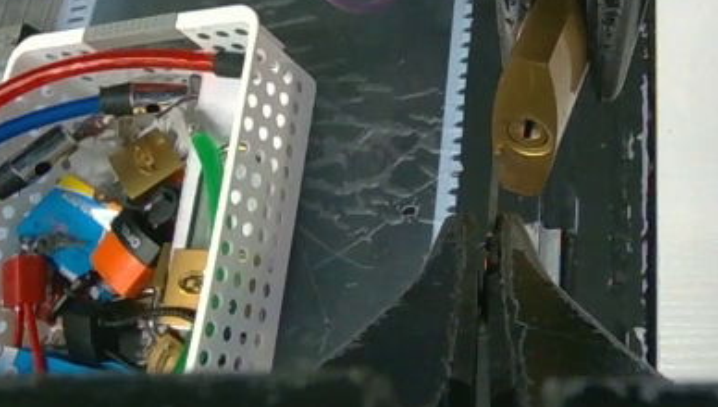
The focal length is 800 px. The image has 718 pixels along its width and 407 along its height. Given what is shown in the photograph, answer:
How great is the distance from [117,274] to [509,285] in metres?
0.477

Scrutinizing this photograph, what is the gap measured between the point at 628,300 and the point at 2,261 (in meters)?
0.411

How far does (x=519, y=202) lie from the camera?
0.455 meters

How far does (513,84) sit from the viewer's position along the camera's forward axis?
0.138m

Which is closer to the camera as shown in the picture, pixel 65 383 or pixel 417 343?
pixel 65 383

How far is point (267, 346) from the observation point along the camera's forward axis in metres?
0.502

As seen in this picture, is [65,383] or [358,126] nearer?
[65,383]

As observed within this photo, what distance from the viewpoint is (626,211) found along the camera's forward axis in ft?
1.393

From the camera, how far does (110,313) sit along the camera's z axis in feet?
1.788

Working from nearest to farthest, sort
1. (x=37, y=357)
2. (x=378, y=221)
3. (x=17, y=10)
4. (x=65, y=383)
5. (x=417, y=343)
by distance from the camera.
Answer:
(x=65, y=383), (x=417, y=343), (x=378, y=221), (x=37, y=357), (x=17, y=10)

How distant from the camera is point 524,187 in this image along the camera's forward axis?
154mm

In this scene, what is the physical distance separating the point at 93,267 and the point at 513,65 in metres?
0.470

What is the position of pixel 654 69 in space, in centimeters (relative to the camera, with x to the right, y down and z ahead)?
(17.2, -7.8, 44.2)

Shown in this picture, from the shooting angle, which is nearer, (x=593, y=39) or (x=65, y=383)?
(x=65, y=383)

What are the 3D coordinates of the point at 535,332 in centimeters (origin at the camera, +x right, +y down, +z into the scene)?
(2.0, 1.4, 8.9)

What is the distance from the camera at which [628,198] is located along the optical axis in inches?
16.78

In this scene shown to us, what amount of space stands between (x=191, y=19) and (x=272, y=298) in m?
0.180

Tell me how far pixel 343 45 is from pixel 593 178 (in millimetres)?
207

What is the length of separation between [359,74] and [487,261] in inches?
17.17

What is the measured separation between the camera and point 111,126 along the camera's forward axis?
0.580 meters

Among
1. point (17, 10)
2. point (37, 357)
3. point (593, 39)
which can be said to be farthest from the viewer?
point (17, 10)

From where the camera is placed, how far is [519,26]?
0.497 ft

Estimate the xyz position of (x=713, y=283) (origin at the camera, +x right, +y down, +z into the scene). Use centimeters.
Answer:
(18.3, 4.2, 39.2)
